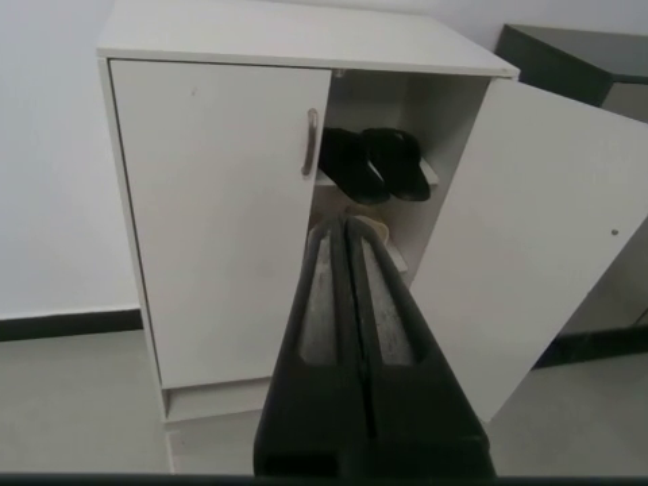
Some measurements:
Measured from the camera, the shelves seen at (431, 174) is 68.9 centimetres away.
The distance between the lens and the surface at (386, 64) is 47.5 centimetres.
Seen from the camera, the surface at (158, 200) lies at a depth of 50.7 centimetres.
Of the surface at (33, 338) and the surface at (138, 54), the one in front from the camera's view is the surface at (138, 54).
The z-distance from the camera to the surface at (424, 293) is 74.9 centimetres.
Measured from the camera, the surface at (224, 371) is 76.9 centimetres away.
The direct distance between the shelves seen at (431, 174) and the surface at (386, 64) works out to 24.9 centimetres.
